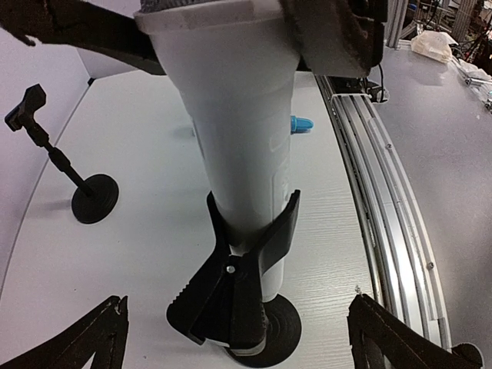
(1) Q: fingertip offset to the black clip at pixel 219,307 in gripper frame?
Solution: left by 0.7 cm, up by 0.4 cm, forward by 0.1 cm
